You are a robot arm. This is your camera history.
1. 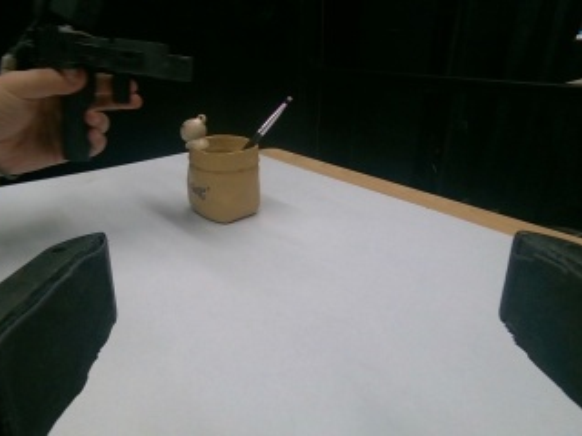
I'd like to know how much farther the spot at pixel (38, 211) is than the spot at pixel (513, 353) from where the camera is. 6.8 in
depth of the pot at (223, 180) 15.6 in
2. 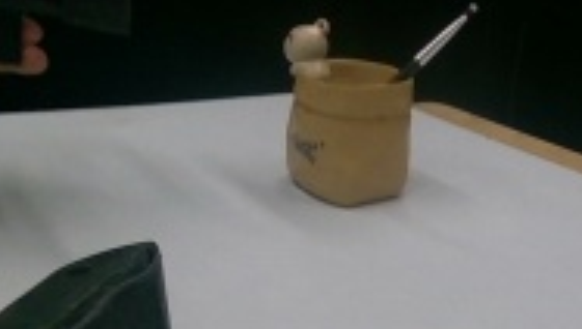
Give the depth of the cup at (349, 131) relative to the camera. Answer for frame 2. 16.0 in
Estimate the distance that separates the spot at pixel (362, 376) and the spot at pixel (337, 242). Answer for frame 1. 6.6 in
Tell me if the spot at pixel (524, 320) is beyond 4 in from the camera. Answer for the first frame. No
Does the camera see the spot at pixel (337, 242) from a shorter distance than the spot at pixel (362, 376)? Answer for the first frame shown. No
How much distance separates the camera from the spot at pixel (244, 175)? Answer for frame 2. 18.6 in
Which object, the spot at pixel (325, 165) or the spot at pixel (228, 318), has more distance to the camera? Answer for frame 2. The spot at pixel (325, 165)
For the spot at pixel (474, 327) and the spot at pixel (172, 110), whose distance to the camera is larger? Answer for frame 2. The spot at pixel (172, 110)
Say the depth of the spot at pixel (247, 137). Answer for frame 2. 21.8 in
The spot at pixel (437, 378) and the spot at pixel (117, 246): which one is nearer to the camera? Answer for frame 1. The spot at pixel (437, 378)
